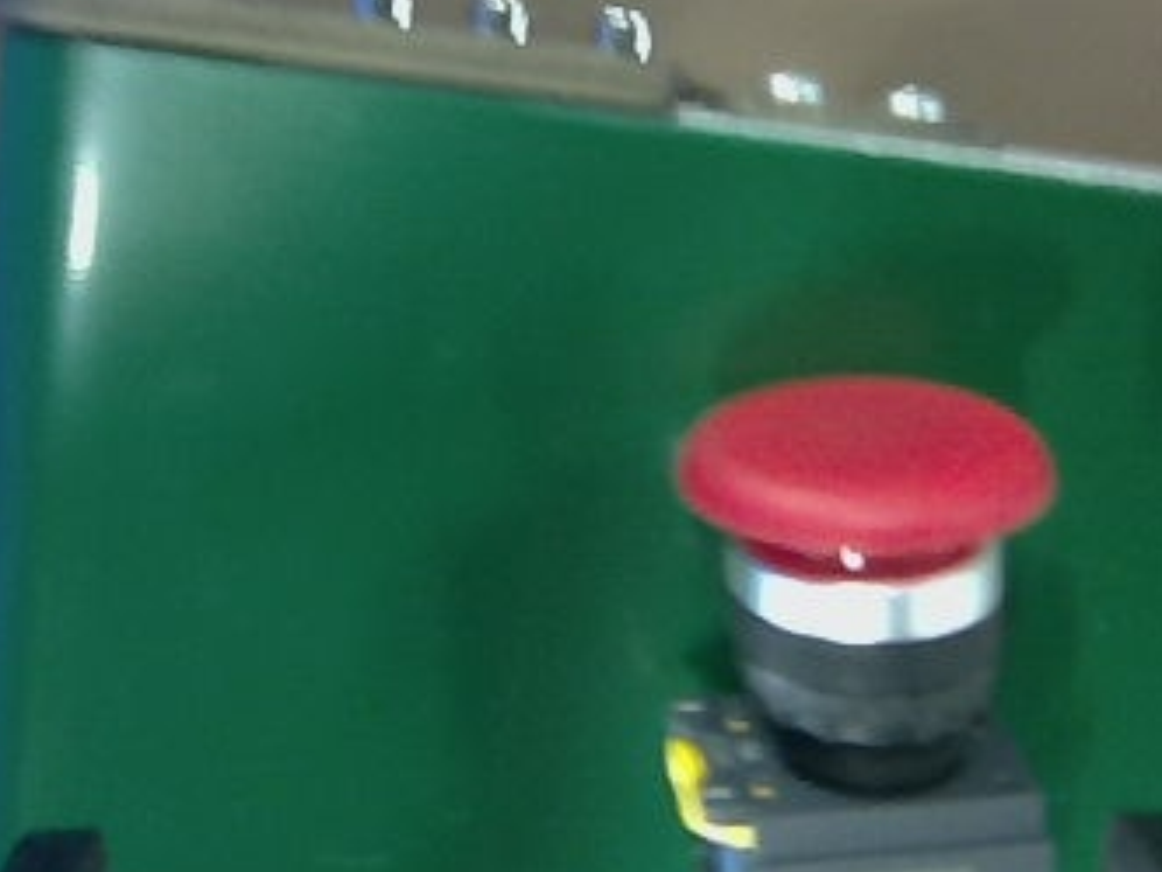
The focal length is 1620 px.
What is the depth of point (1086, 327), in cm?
19.0
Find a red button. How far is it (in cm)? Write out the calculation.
Pixel: (901, 474)
Edge pixels: (680, 478), (1055, 478)
Size in the image = 1055 - 680 = 375 px
Actual size ~ 4.3 cm
Depth = focal length * actual size / size in the image = 1620 * 4.3 / 375 = 18.6 cm
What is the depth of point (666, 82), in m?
0.19
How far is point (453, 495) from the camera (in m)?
0.19
